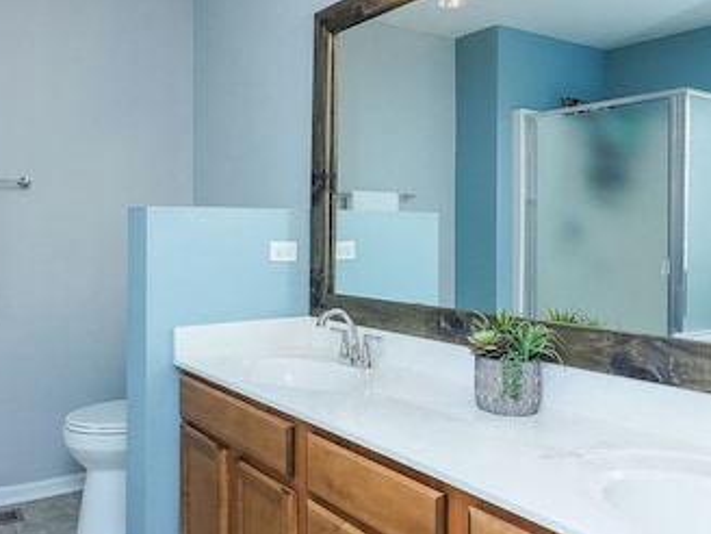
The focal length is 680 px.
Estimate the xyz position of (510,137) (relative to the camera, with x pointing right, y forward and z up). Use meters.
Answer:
(0.39, 1.82, 0.33)

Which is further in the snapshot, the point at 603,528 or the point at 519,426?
the point at 519,426

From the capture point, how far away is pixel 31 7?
108 inches

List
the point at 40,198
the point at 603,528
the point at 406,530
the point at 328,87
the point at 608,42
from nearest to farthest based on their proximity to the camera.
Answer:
the point at 603,528 < the point at 406,530 < the point at 608,42 < the point at 328,87 < the point at 40,198

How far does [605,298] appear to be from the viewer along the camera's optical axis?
164 centimetres

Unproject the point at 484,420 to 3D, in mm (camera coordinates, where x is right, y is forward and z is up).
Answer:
(277, 1591, -340)

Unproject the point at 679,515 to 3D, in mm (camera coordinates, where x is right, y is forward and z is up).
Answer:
(527, 1247, -413)

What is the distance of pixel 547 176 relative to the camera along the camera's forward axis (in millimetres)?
1772

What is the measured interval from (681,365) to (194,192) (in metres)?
2.33

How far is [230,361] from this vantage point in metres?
2.11

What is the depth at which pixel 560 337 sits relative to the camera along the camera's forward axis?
5.56 ft

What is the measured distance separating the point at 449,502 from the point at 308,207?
1.41 m

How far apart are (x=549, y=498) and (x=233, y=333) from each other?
1336 mm

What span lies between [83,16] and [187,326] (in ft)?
5.49

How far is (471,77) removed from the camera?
1901mm

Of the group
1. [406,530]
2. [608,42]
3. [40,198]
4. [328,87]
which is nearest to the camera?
[406,530]

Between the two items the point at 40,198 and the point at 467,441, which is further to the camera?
the point at 40,198

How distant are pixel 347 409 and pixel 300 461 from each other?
0.55 ft

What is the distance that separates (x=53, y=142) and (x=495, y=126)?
6.47 feet

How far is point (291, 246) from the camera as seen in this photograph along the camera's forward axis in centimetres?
241

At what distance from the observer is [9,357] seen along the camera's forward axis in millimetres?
2755

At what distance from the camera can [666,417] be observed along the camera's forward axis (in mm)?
1504

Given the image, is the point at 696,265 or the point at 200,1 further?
the point at 200,1
